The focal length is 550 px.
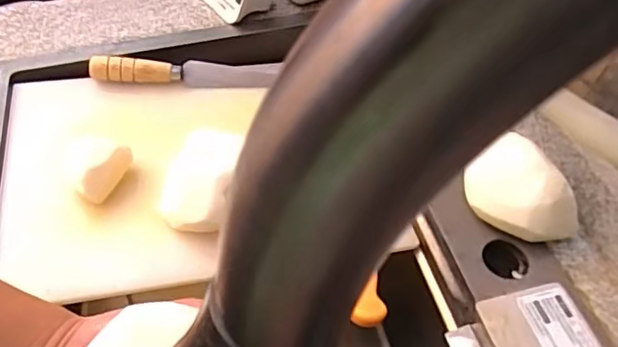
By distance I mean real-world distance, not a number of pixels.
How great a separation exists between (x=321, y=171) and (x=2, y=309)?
0.335 metres

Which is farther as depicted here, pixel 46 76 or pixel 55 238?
pixel 46 76

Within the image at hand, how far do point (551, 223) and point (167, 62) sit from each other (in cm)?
40.3

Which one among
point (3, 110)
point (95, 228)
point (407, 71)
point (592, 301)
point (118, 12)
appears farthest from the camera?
point (118, 12)

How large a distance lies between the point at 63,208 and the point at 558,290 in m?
0.406

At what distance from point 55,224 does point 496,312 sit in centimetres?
36.5

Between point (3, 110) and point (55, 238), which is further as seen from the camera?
point (3, 110)

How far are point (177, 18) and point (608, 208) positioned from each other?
478 mm

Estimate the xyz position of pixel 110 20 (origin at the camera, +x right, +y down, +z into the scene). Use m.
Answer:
(-0.235, -0.182, 0.628)

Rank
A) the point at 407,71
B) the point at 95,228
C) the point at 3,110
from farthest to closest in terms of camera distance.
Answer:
the point at 3,110 > the point at 95,228 > the point at 407,71

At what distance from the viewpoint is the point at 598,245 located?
0.454m

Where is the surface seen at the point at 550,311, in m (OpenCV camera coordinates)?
(0.171, 0.098, 0.416)

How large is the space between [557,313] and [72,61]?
515 millimetres

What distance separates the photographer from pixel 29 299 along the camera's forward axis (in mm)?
363

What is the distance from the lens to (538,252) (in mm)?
461

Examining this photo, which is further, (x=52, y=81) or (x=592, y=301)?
(x=52, y=81)

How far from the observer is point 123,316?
0.328m

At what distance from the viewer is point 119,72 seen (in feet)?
1.892

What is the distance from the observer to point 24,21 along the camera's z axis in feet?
2.059

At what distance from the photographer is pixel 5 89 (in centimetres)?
55.7

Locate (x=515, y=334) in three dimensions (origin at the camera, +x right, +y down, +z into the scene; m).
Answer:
(0.144, 0.113, 0.409)

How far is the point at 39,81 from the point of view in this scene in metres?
0.572

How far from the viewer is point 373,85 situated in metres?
0.069
